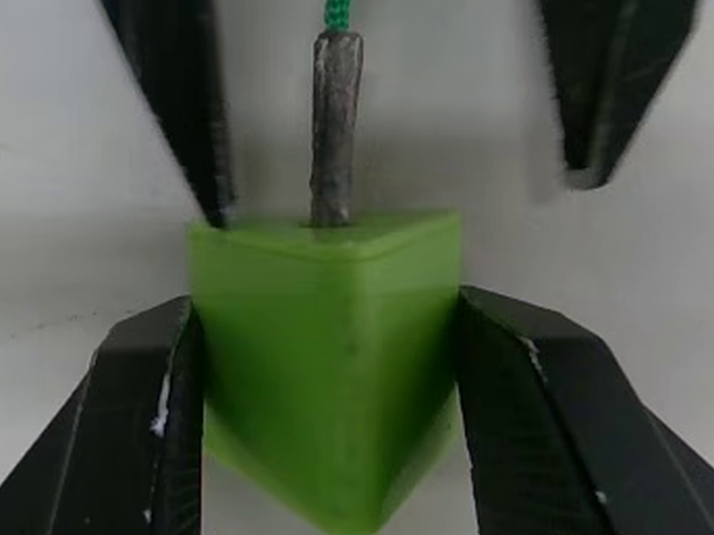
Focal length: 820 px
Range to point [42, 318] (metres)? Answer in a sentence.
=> The depth of point [42, 318] is 0.10 m.
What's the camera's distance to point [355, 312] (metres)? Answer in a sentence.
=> Point [355, 312] sits 0.08 m from the camera.
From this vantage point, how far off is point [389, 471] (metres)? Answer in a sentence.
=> The depth of point [389, 471] is 0.09 m.
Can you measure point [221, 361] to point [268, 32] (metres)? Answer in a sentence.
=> The real-world distance between point [221, 361] and point [268, 32] is approximately 0.04 m.
